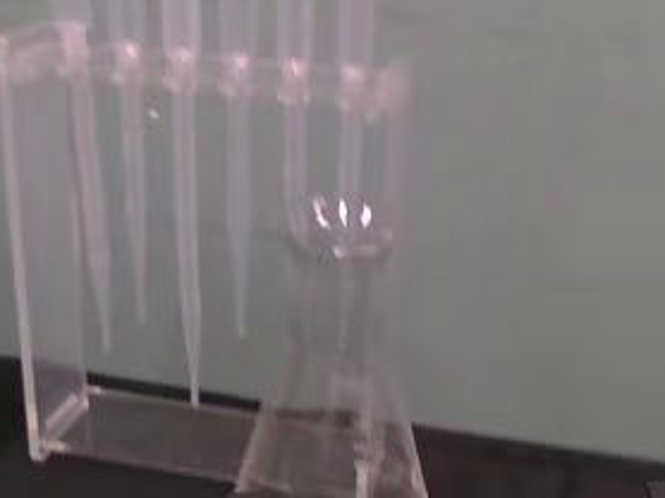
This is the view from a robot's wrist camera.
the spot at x=1, y=415 depth from viewpoint: 46.7 cm
distance camera to the spot at x=560, y=216: 66.7 cm
the spot at x=577, y=403 compared to the spot at x=182, y=410, nearer: The spot at x=182, y=410
depth to the spot at x=106, y=63: 38.3 cm
the spot at x=482, y=477 ↔ the spot at x=257, y=456 distance: 13.0 cm
the spot at x=257, y=456 depth from viewpoint: 34.4 cm
spatial distance the spot at x=106, y=63 to the spot at x=1, y=415: 18.8 cm
